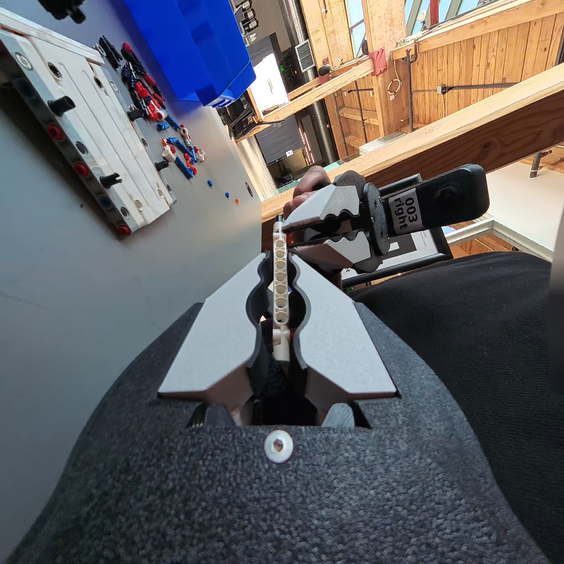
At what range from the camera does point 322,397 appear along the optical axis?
0.229ft

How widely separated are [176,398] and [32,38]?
166 millimetres

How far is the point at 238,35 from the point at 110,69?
15.8cm

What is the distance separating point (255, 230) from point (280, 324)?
1.181 ft

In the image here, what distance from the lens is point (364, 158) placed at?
0.83 metres

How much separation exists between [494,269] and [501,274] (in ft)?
0.04

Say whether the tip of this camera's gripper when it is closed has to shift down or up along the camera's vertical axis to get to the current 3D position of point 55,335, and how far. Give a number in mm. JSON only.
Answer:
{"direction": "down", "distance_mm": 34}

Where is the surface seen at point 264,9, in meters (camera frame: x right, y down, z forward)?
(-0.350, -5.376, 4.664)

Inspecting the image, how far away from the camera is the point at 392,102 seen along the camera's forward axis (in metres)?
4.63

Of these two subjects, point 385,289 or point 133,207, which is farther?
point 385,289

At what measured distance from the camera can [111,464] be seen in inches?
1.98

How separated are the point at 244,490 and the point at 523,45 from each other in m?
4.23

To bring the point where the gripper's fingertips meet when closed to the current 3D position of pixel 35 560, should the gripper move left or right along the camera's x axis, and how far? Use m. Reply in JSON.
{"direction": "left", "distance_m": 0.040}

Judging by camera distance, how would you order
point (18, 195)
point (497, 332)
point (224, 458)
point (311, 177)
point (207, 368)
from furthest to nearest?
point (311, 177) > point (497, 332) > point (18, 195) > point (207, 368) > point (224, 458)

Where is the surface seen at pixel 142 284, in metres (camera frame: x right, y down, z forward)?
(-0.080, 0.001, 0.136)

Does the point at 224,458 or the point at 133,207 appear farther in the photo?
the point at 133,207

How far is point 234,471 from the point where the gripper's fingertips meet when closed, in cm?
11.9

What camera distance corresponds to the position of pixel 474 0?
10.892 ft

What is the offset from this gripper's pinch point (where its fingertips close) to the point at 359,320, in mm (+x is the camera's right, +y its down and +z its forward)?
(29, 29, -65)

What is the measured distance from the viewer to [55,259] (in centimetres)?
9.7

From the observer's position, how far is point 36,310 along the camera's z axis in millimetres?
85

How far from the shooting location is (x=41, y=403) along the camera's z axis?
77 mm

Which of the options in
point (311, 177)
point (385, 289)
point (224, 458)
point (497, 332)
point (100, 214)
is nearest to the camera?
point (224, 458)

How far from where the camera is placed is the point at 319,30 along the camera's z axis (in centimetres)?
488.5

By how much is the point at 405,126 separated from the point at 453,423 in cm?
626.0

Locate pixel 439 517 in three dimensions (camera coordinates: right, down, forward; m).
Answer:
(0.027, 0.041, 0.041)

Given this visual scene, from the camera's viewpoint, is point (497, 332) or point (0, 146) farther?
point (497, 332)
